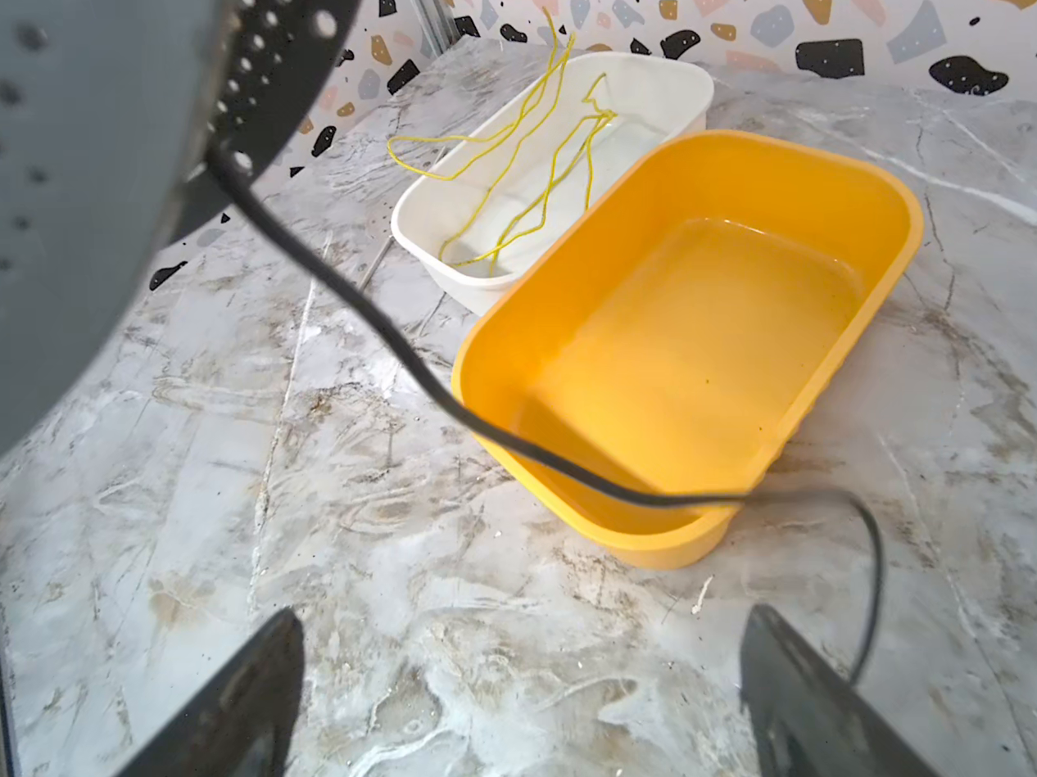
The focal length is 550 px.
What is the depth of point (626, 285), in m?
0.378
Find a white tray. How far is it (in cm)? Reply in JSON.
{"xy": [658, 92], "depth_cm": 45.5}
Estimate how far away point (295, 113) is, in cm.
5.9
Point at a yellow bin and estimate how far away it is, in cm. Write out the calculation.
Location: (658, 355)
Edges: (579, 461), (793, 144)
Size in pixels = √((793 − 579)² + (461 − 144)²) = 382 px
Physical size ≈ 21.5 cm
Depth = focal length × physical size ÷ size in pixels = 550 × 21.5 ÷ 382 = 31.0 cm
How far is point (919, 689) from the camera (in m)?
0.216
